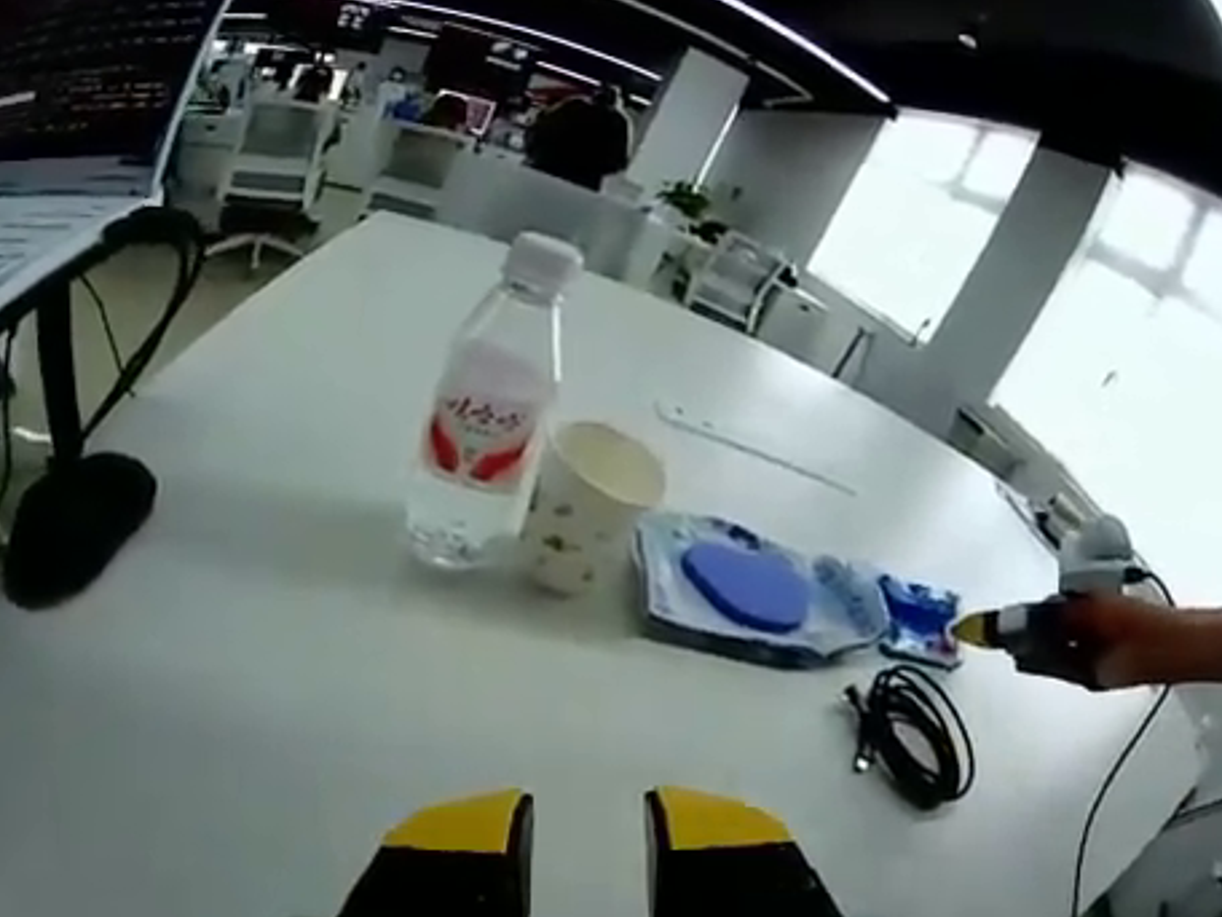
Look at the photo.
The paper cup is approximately 5.3 cm in width.
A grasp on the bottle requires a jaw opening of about 4.9 cm.
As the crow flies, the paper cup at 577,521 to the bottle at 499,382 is 8.2 cm.
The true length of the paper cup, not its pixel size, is 9.6 cm.
